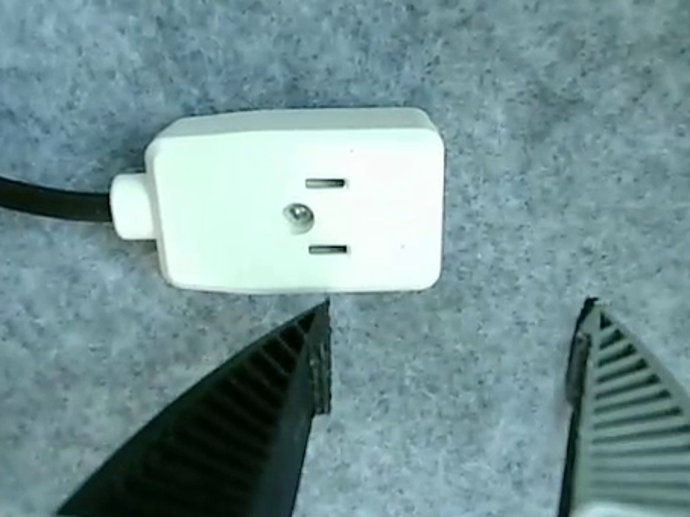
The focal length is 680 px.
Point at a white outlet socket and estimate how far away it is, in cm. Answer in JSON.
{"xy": [292, 201], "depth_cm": 11.6}
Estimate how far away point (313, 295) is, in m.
0.143
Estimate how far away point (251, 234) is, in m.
0.118
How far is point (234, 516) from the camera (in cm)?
8.4
